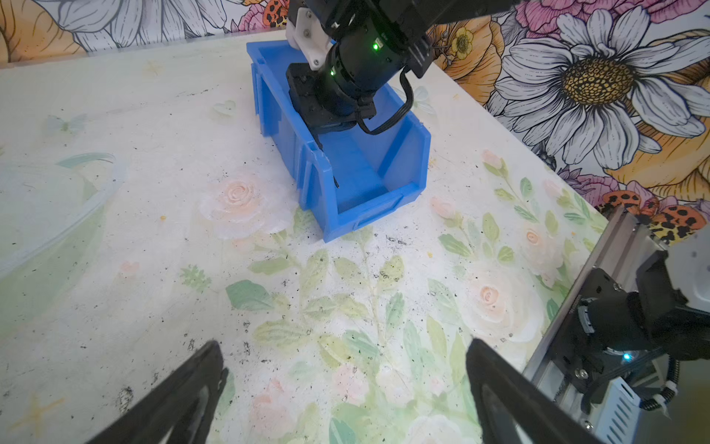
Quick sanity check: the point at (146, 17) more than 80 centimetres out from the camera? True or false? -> False
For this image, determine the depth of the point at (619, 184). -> Somewhere near 51.0 centimetres.
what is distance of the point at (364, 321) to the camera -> Roughly 29.2 centimetres.
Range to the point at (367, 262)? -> The point at (367, 262) sits about 32.8 centimetres away.
